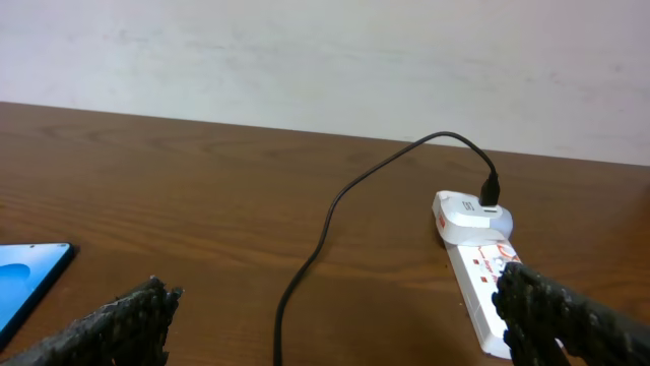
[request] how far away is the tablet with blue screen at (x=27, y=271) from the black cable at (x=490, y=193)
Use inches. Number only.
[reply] 17.3
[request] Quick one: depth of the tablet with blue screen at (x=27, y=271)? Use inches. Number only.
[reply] 11.5
